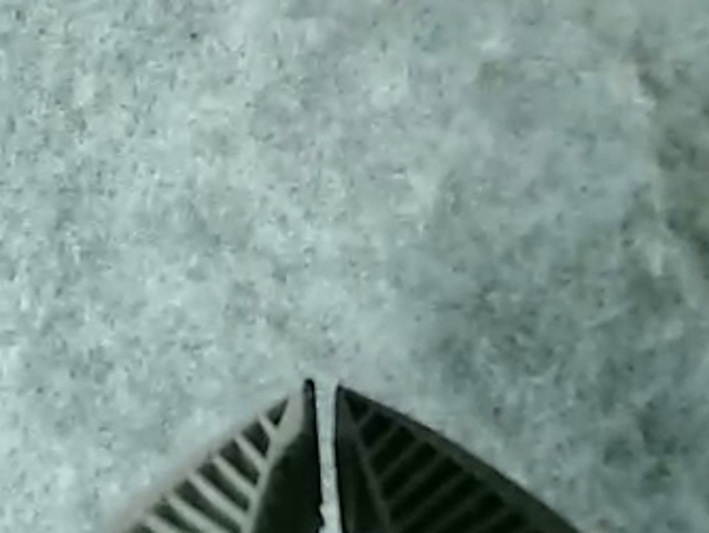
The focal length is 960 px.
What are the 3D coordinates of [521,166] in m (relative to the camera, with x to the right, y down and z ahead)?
(0.025, -0.015, 0.145)

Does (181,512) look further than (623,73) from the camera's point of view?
No

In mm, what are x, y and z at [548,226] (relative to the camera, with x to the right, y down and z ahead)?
(29, -6, 143)

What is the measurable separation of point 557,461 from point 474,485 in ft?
0.131

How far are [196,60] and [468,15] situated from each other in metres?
0.049

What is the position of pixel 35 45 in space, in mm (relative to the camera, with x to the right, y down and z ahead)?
(-61, -42, 187)

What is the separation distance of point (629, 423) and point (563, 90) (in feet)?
0.164

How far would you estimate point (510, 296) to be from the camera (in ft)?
0.474

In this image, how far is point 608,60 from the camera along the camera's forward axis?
5.58 inches

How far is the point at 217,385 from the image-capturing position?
161 millimetres

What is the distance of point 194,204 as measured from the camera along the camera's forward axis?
0.545 ft

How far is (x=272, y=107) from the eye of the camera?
0.162 m

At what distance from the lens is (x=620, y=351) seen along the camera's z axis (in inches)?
5.43

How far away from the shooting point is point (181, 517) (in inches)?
4.07

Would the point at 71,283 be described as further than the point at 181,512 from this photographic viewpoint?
Yes

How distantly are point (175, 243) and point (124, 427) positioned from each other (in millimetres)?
33

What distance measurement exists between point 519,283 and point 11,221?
0.097m

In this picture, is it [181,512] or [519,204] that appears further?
[519,204]

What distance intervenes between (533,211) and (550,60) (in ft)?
0.076

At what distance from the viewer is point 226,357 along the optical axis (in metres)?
0.161

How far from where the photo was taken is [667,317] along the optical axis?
13.6 cm
